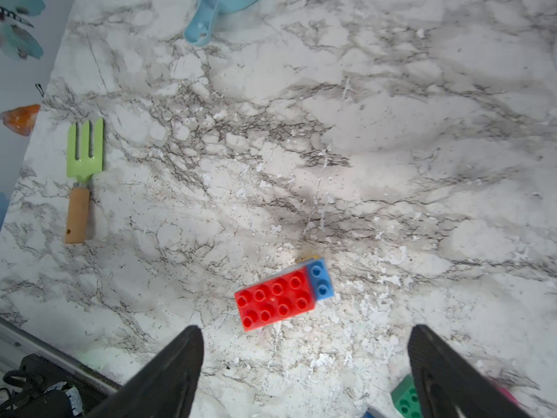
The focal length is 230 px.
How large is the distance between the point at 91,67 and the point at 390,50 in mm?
485

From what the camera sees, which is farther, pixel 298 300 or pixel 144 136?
pixel 144 136

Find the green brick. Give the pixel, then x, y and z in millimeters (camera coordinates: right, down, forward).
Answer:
(405,401), at (139, 197, 246)

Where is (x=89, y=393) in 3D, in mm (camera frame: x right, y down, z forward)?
(-272, 249, 368)

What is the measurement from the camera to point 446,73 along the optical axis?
27.7cm

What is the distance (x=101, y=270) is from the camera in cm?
39.0

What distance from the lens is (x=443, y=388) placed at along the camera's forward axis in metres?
0.074

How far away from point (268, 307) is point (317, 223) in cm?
13.6

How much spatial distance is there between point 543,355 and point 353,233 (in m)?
0.234

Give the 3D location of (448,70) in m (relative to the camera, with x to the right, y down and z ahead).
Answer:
(0.216, -0.164, 0.276)

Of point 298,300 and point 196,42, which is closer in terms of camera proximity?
point 298,300

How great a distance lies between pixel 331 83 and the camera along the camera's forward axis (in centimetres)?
31.5

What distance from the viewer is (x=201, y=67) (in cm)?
37.2

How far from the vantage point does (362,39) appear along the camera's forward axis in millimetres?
309

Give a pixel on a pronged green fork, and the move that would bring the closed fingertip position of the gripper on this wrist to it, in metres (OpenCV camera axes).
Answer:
(84, 152), offset (-0.322, -0.136, 0.316)

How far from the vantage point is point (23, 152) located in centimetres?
46.6

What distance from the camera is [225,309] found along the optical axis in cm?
33.1

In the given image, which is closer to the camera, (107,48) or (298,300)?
(298,300)

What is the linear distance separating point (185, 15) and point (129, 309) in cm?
43.6
